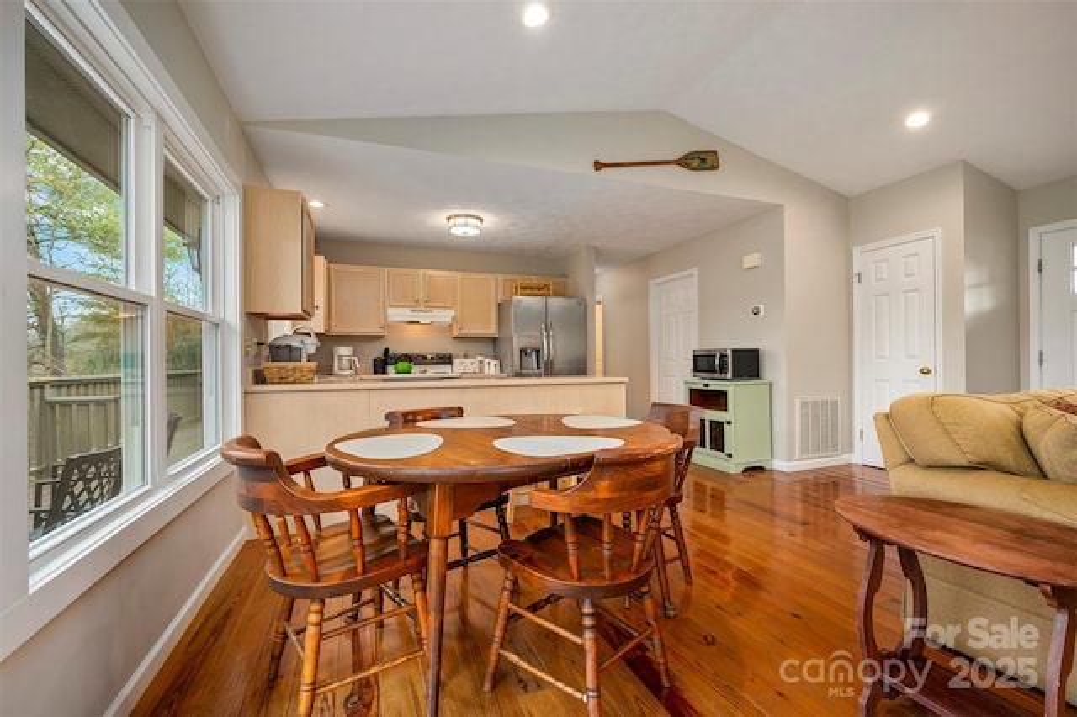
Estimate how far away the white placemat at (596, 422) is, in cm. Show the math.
Edge pixels: (561, 422), (641, 422)
True span ≈ 37.7 cm
Apparent span = 641 − 561 = 80 px
Focal length ≈ 470 px
Depth = focal length × true span / apparent span = 470 × 37.7 / 80 = 221.5 cm
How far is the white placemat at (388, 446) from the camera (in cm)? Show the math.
Edge pixels: (335, 449), (442, 442)
True span ≈ 38.0 cm
Apparent span = √((442 − 335)² + (449 − 442)²) = 107 px
Depth = focal length × true span / apparent span = 470 × 38.0 / 107 = 166.9 cm
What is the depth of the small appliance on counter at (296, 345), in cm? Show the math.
Edge pixels: (266, 345), (319, 345)
True span ≈ 35.9 cm
Apparent span = 319 − 266 = 53 px
Depth = focal length × true span / apparent span = 470 × 35.9 / 53 = 318.4 cm
